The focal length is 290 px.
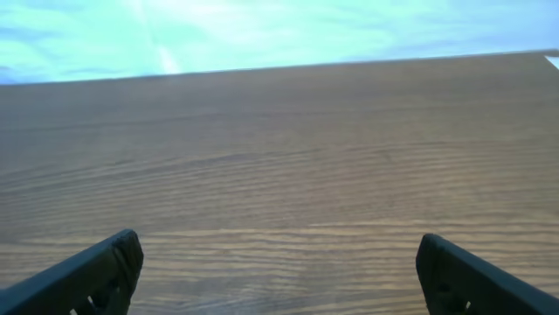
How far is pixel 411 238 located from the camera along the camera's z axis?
0.287m

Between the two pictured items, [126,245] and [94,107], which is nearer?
[126,245]

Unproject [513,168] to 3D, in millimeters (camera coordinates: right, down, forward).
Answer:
(288, 10, 348)

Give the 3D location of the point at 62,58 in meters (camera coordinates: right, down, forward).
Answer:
(-0.433, -0.205, 0.570)

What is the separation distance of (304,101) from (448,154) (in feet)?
0.762

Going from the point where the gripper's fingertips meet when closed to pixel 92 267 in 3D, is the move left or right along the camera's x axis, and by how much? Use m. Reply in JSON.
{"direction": "left", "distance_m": 0.050}

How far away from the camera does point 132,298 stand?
0.258 metres

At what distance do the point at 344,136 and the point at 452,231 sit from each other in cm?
18.2

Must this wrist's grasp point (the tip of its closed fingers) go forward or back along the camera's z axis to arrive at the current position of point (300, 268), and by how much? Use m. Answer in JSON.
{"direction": "forward", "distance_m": 0.172}

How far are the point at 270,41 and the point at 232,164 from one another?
11.65 inches

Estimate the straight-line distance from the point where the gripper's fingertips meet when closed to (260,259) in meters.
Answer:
0.193

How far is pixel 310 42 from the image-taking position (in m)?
0.558

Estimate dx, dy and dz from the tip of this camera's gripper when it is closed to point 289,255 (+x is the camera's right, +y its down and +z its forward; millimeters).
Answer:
(11, 63, 182)

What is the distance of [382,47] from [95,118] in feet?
1.800

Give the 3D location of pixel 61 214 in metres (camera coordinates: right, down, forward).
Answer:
(-0.258, 0.065, 0.338)

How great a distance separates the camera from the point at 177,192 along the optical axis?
0.352 metres

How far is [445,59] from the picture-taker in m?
0.571

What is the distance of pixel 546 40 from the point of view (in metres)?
0.567

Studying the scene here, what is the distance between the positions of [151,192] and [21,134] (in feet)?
0.982

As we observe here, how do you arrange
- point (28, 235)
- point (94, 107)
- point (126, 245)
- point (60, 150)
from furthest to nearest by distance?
point (94, 107) > point (60, 150) > point (28, 235) > point (126, 245)

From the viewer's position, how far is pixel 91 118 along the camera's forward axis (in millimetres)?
489

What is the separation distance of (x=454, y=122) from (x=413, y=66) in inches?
7.26

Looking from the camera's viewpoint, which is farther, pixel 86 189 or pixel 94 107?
pixel 94 107

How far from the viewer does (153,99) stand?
0.524 metres

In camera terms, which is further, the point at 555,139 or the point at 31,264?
the point at 555,139

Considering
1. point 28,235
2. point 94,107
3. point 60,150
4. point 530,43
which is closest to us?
point 28,235

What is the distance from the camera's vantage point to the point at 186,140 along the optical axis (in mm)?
429
